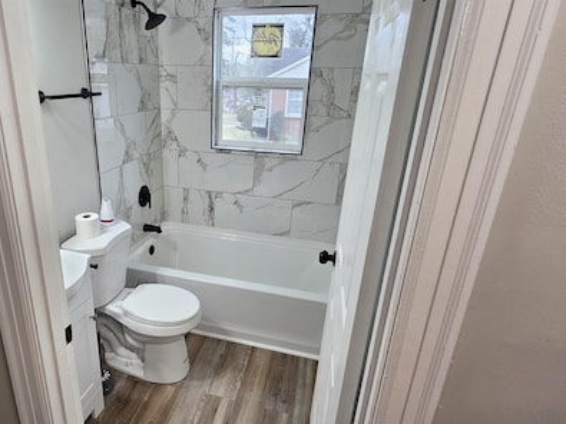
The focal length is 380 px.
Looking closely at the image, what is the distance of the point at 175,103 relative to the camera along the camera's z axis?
2631 mm

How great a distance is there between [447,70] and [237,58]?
227 cm

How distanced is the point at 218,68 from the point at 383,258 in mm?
2192

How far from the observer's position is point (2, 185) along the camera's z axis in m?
0.59

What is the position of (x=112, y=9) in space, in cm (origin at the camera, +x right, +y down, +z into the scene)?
(-93, -110, 195)

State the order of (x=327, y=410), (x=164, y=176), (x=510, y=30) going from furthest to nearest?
(x=164, y=176) → (x=327, y=410) → (x=510, y=30)

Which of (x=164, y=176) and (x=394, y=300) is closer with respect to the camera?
(x=394, y=300)

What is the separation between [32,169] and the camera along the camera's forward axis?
64cm

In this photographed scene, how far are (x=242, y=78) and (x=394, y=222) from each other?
216 cm

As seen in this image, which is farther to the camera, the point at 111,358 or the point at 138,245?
the point at 138,245

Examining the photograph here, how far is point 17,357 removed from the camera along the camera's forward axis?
0.74 m

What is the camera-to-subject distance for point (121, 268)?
1804 millimetres

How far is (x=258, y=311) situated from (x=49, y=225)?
5.25 ft

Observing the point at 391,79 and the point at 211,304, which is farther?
the point at 211,304

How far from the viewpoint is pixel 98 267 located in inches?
64.0

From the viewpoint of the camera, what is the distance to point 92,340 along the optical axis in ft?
5.03

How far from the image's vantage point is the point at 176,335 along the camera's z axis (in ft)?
5.83

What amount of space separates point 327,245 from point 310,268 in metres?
0.20

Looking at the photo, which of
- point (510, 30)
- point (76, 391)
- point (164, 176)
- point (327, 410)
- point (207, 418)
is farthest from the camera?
point (164, 176)

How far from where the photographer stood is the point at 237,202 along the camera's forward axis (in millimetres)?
2815

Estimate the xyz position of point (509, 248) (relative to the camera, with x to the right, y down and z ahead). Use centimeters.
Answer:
(31, 5, 60)

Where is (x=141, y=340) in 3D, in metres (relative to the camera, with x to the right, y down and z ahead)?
(-0.71, 0.64, 1.83)

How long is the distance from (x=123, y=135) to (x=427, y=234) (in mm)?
2068
